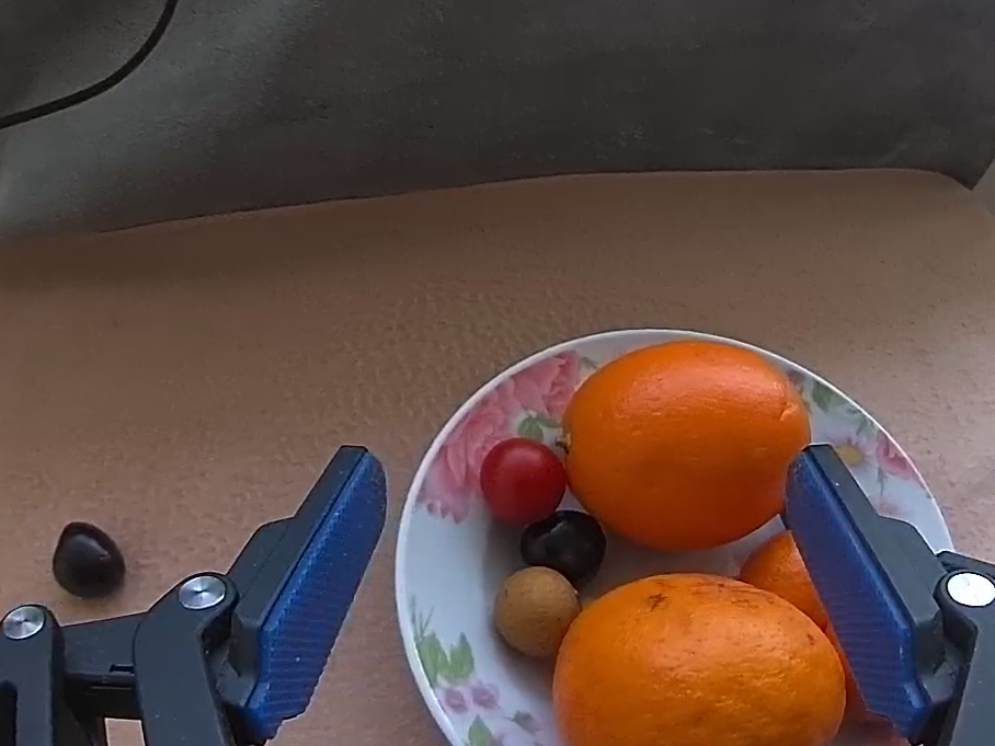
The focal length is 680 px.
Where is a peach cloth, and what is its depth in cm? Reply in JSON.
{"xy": [106, 340], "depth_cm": 21.7}
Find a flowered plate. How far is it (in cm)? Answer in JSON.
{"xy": [424, 601], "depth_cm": 16.0}
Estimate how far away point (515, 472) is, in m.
0.185
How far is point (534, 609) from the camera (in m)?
0.161
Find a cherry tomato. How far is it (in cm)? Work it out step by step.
Position in the image: (522, 480)
Edge pixels: (481, 492), (564, 468)
Apparent size = √((564 − 481)² + (492 − 468)²) = 86 px
Real size ≈ 2.5 cm
Depth = focal length × real size ÷ apparent size = 680 × 2.5 ÷ 86 = 19.8 cm
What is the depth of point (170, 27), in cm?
19.4
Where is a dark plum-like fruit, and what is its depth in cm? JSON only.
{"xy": [560, 541], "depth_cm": 18.6}
